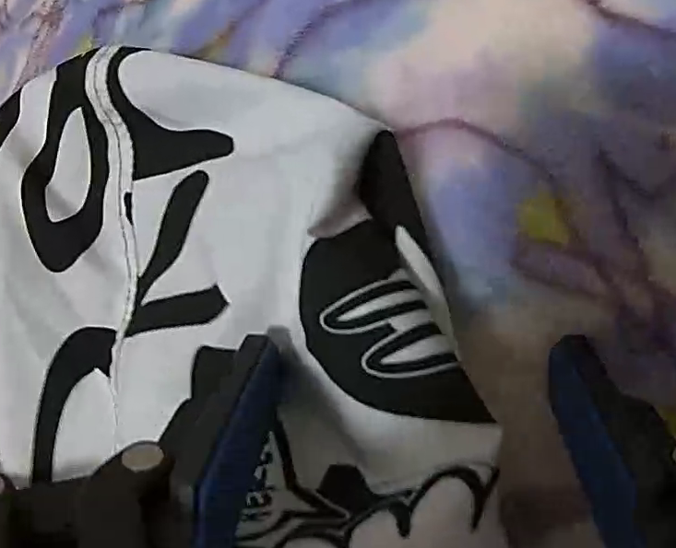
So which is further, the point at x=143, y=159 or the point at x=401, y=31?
point at x=143, y=159
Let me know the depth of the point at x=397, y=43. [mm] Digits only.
130
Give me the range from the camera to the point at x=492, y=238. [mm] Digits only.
116
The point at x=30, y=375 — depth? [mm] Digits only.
157
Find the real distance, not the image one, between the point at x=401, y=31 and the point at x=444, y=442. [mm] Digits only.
96
